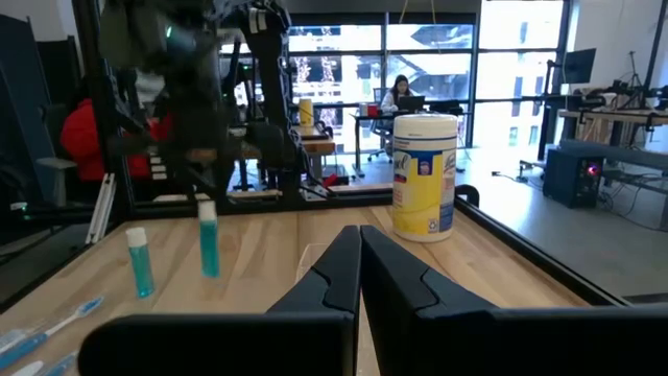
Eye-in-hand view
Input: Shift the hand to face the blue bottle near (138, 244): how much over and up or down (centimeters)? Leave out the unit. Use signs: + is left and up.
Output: (+26.2, -17.1)
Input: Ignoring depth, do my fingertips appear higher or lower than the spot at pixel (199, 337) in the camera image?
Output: higher
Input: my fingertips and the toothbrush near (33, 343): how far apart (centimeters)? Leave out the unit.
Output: 44.4
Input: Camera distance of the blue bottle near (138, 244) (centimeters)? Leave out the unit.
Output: 43.6
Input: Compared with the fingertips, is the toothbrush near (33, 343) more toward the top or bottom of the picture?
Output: bottom
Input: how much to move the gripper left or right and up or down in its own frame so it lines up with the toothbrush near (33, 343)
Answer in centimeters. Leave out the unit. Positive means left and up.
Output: (+33.2, -23.2)
